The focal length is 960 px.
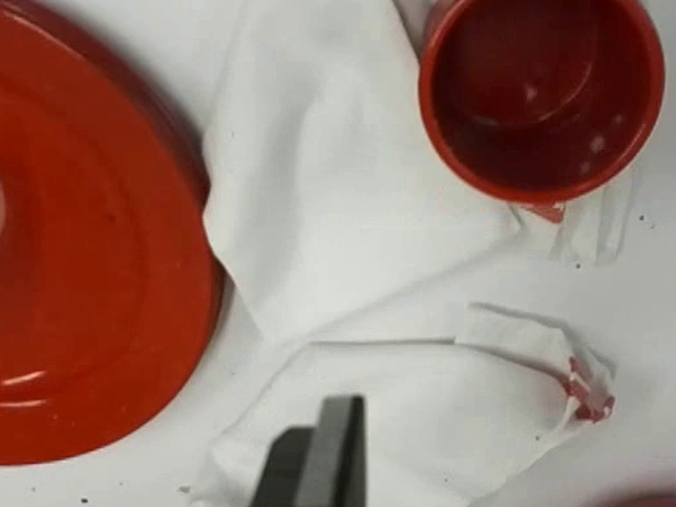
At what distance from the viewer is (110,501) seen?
581 millimetres

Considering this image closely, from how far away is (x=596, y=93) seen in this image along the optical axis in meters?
0.420

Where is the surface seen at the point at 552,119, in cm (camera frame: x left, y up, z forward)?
(-9.8, 6.1, 43.6)

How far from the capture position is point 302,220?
484 mm

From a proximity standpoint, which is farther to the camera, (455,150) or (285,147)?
(285,147)

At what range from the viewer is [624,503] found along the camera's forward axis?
0.551 metres

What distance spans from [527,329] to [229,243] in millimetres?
160

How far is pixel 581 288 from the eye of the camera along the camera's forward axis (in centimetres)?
48.7

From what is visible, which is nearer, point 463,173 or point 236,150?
point 463,173

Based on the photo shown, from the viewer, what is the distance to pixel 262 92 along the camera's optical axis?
0.441 metres

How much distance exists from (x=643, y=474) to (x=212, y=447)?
251mm

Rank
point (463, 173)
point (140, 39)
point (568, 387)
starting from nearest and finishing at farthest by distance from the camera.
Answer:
point (463, 173)
point (140, 39)
point (568, 387)

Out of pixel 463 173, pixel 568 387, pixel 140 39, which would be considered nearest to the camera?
pixel 463 173

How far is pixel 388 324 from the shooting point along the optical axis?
50.8 centimetres

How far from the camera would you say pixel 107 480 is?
0.573m

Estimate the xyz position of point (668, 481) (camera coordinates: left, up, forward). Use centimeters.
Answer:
(-19.4, -13.4, 54.0)

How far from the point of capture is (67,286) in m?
0.505

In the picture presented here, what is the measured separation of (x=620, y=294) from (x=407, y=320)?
0.113 meters

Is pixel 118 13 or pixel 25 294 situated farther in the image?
pixel 25 294

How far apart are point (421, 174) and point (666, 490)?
250 millimetres

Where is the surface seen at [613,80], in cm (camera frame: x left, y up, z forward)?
(-11.9, 7.5, 40.8)

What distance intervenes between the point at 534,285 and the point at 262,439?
0.590 ft

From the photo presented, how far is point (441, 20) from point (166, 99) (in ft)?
0.487
